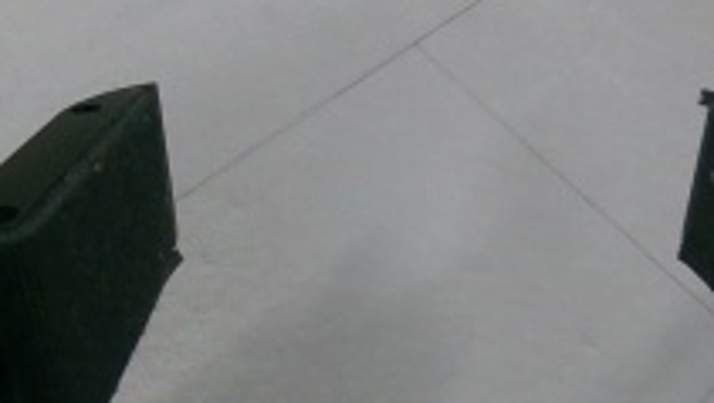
<question>Does point (126, 45) appear closer to the camera than point (336, 330) in this picture? Yes or no?</question>
<answer>No</answer>
<question>What's the depth of point (654, 320) in this frame?</question>
<answer>13.4 cm</answer>
<question>If I'm looking through this camera, how far away is point (417, 231)?</question>
<answer>14.4 cm</answer>
<question>How much farther than point (323, 323) is point (177, 1) from the camera?</question>
<answer>3.9 cm</answer>
<question>Based on this photo, what's the distance between point (177, 1) and point (323, 323)?</question>
<answer>8.7 cm</answer>
